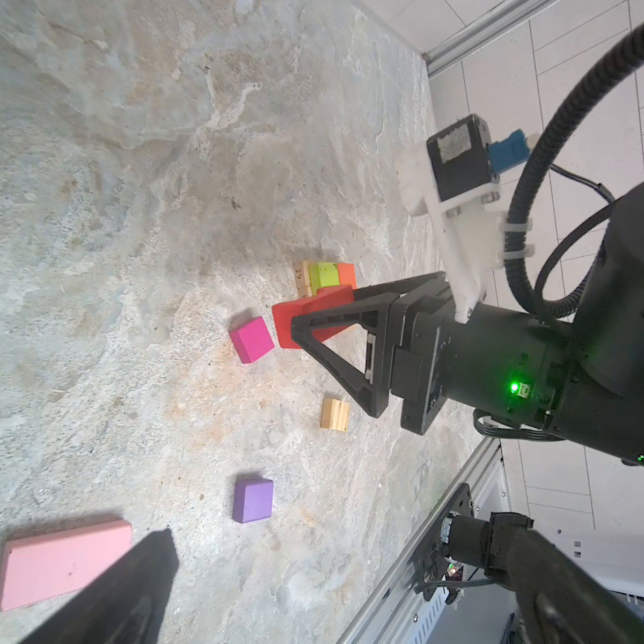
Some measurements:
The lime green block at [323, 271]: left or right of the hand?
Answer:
I'd say left.
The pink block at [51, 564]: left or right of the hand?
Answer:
I'd say left.
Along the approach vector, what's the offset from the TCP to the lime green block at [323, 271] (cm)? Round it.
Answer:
30 cm ahead.
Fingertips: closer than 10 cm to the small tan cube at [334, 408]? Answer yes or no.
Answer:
no
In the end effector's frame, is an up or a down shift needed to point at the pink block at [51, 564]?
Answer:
For pointing at the pink block at [51, 564], the required vertical shift in the gripper's own frame is down.
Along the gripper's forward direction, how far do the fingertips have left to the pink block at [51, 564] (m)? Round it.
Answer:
Roughly 0.07 m ahead of the tips.
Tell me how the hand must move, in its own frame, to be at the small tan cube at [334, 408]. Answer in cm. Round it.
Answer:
It's 1 cm to the left, 15 cm down and 26 cm forward in the gripper's frame.
